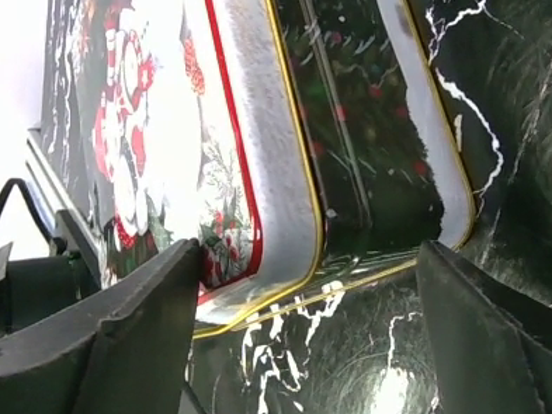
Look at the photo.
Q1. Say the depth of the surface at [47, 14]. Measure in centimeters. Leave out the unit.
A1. 60.9

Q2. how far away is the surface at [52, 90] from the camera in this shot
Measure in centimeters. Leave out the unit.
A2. 59.9

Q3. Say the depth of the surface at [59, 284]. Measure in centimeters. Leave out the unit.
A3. 46.0

